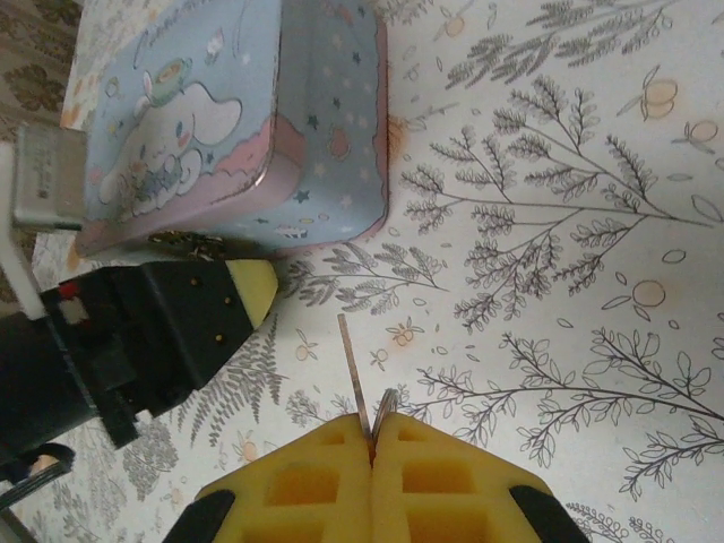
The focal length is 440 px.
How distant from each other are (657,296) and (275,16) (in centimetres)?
16.0

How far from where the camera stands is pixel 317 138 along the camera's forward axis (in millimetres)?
168

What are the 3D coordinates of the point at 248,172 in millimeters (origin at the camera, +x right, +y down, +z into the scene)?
(-39, -33, 147)

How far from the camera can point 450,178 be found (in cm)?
19.6

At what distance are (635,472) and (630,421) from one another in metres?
0.015

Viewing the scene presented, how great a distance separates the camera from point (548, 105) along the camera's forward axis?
17.4 centimetres

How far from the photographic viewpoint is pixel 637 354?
0.465ft

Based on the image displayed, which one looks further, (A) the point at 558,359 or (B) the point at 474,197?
(B) the point at 474,197

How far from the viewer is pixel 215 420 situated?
271mm

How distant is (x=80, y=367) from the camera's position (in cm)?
15.7

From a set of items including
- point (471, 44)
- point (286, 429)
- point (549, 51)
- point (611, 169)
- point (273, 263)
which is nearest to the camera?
point (611, 169)

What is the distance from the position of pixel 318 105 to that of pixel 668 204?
127mm

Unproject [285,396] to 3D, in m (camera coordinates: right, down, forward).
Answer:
(-0.043, 0.067, 0.237)

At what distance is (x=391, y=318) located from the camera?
203 mm

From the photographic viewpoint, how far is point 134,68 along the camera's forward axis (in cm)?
22.4

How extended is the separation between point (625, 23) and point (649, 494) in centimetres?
16.3

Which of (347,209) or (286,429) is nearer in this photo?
(347,209)

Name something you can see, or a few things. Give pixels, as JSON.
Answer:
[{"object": "key", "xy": [355, 379]}]
